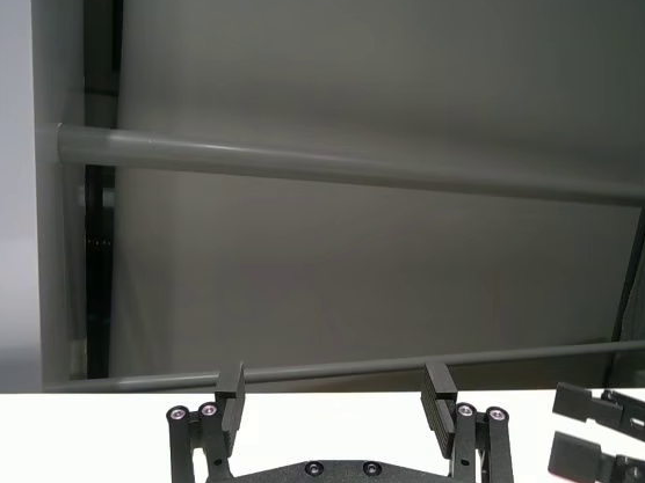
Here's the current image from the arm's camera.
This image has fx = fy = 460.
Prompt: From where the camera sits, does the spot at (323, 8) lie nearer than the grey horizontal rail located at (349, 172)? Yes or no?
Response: no

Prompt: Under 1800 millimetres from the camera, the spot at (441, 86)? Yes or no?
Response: yes

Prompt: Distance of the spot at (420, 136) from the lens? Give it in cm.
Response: 93.4 centimetres, roughly.

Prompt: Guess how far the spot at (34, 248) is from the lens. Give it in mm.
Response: The camera is 425 millimetres from the spot at (34, 248).

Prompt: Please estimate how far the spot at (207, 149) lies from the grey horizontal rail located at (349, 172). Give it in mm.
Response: Around 214 millimetres.

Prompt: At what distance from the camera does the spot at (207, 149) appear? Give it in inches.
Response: 23.8 inches or so.

